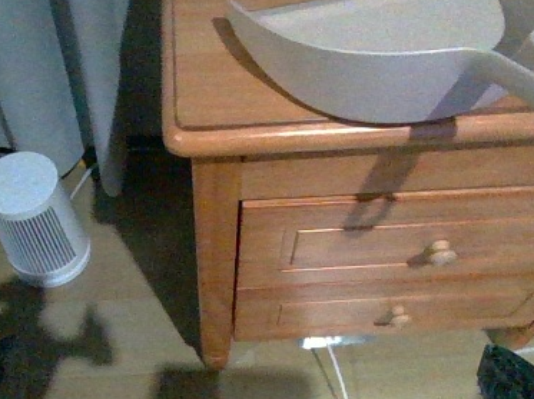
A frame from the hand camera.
What distance is the dustpan at (337,65) from the camera at (centimeters)? 33.1cm
To grab the dustpan at (337,65), do I steer left or right? right
